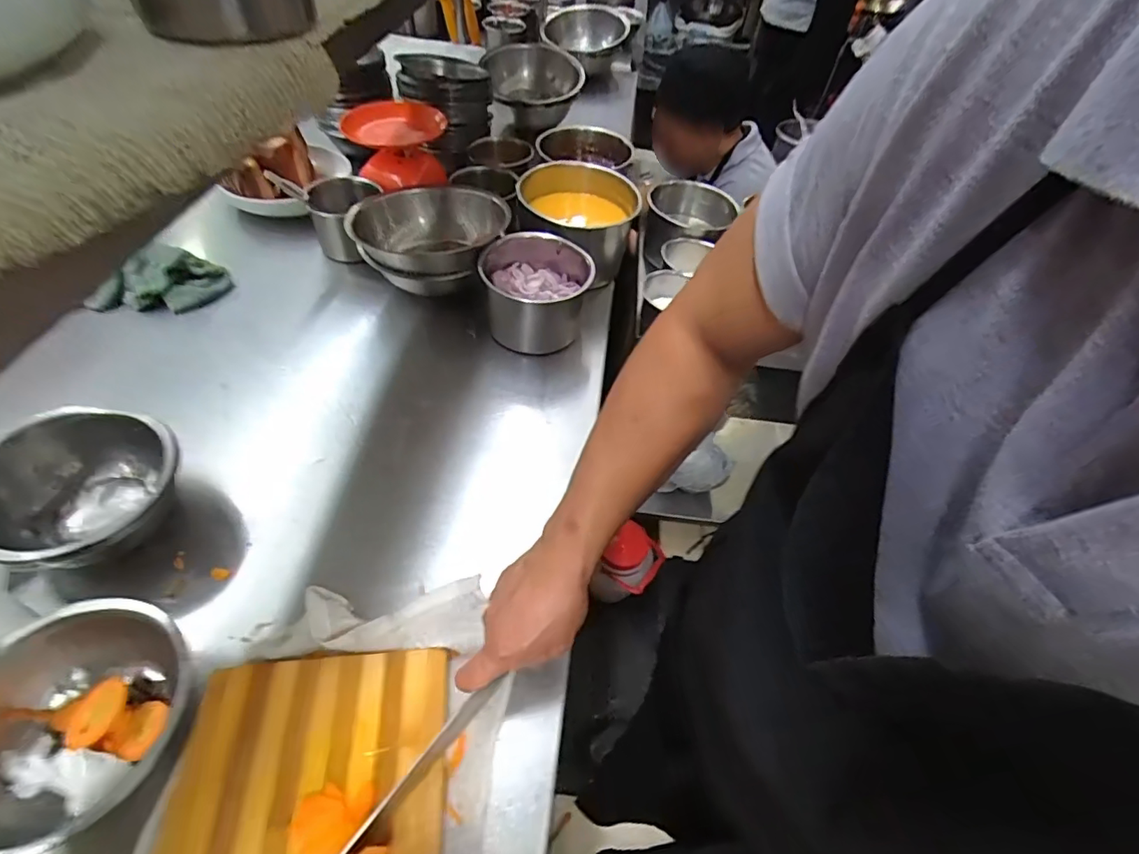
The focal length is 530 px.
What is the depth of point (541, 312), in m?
0.715
